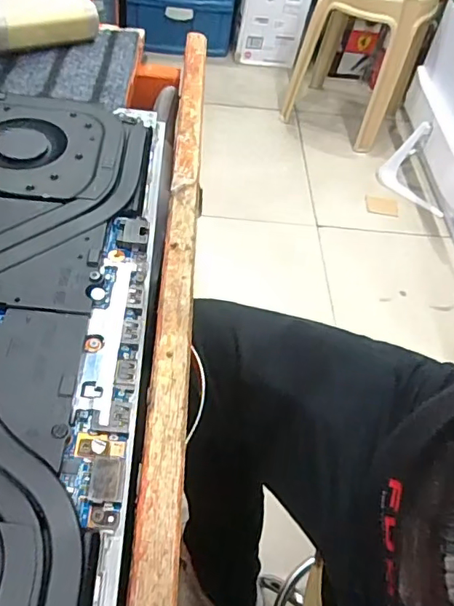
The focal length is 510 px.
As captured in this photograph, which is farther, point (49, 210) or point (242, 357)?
point (242, 357)

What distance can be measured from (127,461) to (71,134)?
196 mm

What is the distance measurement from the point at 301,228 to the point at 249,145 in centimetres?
41.7

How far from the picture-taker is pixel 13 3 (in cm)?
37.3

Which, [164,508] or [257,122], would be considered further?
[257,122]

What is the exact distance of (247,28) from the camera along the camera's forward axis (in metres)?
2.092

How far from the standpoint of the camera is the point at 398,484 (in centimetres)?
34.3

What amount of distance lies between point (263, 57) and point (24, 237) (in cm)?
217.2

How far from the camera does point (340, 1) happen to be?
159.1 cm

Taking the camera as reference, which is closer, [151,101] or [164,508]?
[164,508]

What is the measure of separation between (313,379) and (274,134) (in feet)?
4.890

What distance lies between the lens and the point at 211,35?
6.905 ft

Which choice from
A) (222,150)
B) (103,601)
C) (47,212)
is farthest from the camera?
(222,150)

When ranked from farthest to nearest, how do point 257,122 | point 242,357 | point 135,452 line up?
point 257,122, point 242,357, point 135,452

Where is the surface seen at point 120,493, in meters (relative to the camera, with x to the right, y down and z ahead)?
(-0.037, 0.065, 0.171)

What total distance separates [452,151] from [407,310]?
457mm

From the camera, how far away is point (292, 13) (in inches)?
80.19

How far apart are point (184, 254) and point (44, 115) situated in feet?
0.404

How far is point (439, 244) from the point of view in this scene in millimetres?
1546

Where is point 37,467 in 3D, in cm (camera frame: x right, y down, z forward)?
(-6.5, 5.6, 16.7)

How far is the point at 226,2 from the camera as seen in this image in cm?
204.2

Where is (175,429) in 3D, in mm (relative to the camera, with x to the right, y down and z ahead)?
(-23, 54, 215)

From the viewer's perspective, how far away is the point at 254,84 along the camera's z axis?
2.089m
